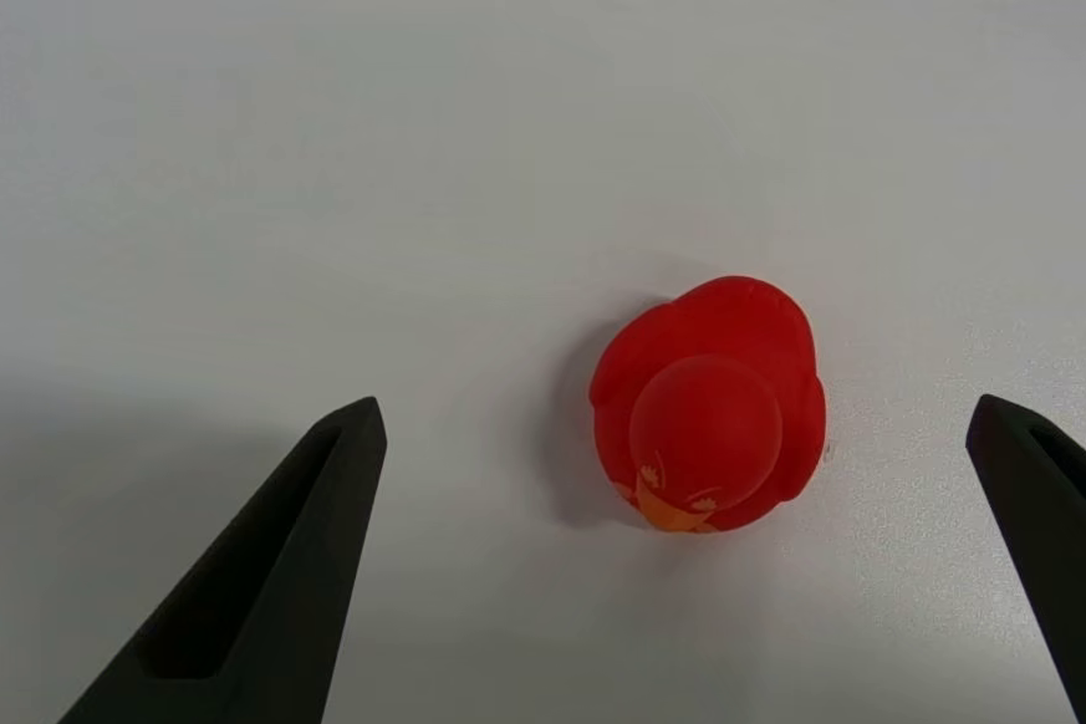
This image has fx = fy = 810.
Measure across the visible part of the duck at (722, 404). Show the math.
Actual size: about 4.5 cm
Endpoints: (594, 429), (821, 385)
Size in pixels = sqrt((821 - 594)^2 + (429 - 385)^2) = 231 px
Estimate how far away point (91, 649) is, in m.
0.164
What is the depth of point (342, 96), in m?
0.182
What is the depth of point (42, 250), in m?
0.175
